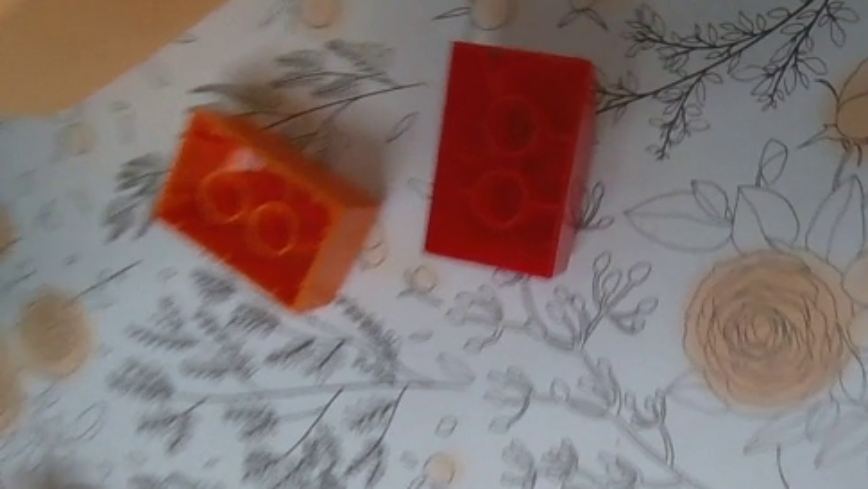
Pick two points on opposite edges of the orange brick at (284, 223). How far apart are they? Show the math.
True size ≈ 5.1 cm
Opposite edges: (179, 158), (351, 264)
Size in the image = √((351 - 179)² + (264 - 158)²) = 202 px
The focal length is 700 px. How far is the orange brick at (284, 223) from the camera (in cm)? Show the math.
Depth = focal length · true size / size in the image = 700 · 5.1 / 202 = 17.7 cm
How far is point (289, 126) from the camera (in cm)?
19.1
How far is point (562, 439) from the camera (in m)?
0.189
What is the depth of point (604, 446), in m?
0.187
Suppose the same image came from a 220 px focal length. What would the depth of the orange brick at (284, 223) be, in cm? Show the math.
Depth = focal length · true size / size in the image = 220 · 5.1 / 202 = 5.6 cm
